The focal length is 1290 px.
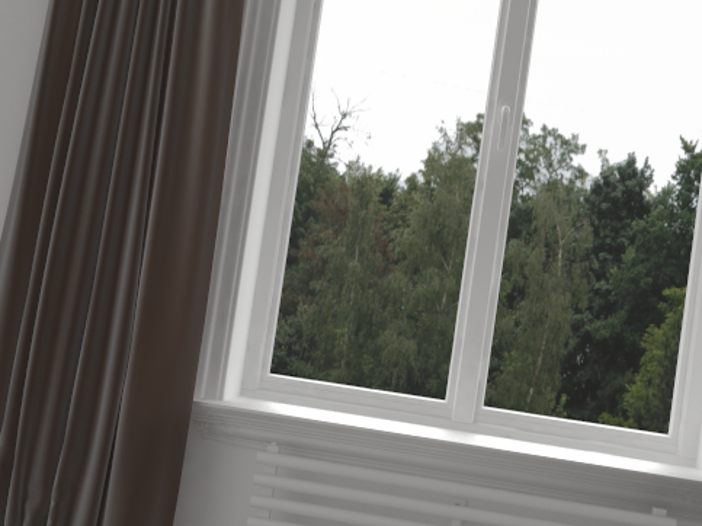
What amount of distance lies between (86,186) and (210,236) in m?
0.30

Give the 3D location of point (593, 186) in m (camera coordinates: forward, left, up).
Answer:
(3.27, -0.60, 0.19)

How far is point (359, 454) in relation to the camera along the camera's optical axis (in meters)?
2.88

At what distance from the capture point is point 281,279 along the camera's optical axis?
129 inches

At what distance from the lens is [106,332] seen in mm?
2831

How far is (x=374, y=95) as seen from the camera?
332 cm

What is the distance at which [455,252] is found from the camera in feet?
10.8

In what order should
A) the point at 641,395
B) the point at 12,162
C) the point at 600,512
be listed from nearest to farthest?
the point at 600,512, the point at 12,162, the point at 641,395

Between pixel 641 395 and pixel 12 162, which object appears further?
pixel 641 395

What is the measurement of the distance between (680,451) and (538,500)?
0.58m

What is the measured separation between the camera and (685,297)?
3.25 meters

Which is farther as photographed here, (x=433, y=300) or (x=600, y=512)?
(x=433, y=300)

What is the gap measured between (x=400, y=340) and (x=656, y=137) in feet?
2.65

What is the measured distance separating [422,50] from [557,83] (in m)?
0.35

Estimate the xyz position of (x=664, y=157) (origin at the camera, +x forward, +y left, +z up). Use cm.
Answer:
(327, -77, 26)

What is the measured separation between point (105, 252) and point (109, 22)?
526 mm

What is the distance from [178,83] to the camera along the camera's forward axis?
2839 mm

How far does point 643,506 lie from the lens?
2.86m

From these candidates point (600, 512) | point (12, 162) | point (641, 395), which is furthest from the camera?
point (641, 395)

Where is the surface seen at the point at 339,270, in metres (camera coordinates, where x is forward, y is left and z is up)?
(3.29, 0.03, -0.02)

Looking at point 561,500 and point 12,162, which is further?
point 12,162

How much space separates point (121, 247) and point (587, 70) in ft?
4.17

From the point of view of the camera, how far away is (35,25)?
300 centimetres
